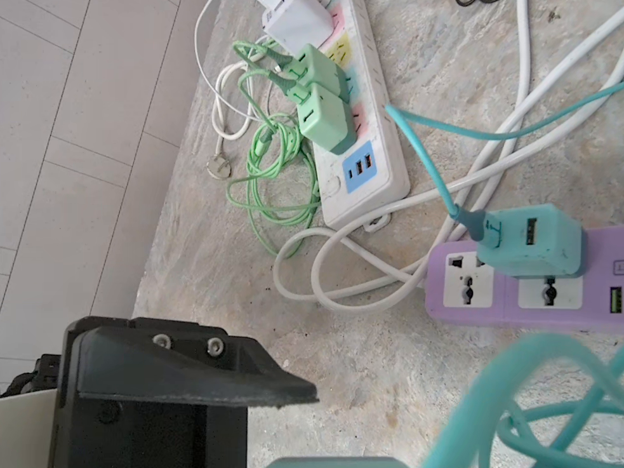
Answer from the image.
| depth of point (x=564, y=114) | 10.9 inches |
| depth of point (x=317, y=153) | 16.4 inches |
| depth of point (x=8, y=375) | 28.3 inches |
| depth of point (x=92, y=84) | 29.1 inches |
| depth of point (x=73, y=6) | 28.1 inches |
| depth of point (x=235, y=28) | 27.7 inches |
